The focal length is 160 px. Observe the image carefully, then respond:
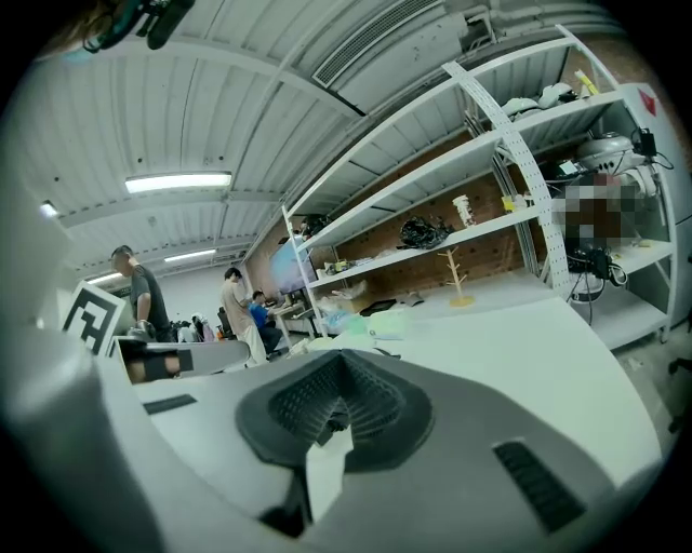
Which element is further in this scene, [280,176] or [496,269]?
[280,176]

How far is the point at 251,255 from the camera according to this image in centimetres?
470.7

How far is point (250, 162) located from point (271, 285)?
294.1 cm

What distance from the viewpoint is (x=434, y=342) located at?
0.39 metres

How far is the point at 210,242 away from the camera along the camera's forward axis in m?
3.43

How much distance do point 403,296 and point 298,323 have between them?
2.52m

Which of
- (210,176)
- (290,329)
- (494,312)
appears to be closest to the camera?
(494,312)

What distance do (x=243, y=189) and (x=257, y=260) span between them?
2448 millimetres

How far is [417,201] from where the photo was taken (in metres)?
1.38

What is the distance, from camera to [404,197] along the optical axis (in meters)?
1.21

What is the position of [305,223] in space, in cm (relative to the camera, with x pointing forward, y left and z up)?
(160.4, 40.2, 51.2)

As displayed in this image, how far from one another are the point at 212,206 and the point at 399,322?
11.381 ft

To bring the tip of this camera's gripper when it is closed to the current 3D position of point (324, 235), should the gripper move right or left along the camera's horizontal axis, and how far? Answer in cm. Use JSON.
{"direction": "left", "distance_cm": 18.0}

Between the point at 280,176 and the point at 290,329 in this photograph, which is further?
the point at 290,329

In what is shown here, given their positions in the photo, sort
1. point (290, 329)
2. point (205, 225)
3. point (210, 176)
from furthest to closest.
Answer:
point (290, 329)
point (205, 225)
point (210, 176)

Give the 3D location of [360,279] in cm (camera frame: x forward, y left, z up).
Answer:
(209.6, -20.3, -8.0)

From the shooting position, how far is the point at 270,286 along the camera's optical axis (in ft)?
13.44

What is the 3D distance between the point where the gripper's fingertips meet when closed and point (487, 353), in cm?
36.1

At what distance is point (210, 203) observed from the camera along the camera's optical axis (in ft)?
6.47

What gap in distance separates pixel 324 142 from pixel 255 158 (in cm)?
99.2

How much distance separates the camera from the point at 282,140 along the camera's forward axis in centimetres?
170.4

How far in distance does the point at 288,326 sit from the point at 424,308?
346.9 centimetres

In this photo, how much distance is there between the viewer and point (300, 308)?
3020mm

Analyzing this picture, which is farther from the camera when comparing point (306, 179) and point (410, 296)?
point (306, 179)

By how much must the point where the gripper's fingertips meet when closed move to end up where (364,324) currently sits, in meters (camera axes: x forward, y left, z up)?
(0.556, -0.091, -0.163)

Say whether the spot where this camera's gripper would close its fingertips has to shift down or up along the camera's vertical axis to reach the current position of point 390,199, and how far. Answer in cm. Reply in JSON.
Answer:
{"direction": "up", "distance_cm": 62.3}

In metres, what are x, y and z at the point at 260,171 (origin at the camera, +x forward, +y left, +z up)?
(2.098, 1.297, 1.562)
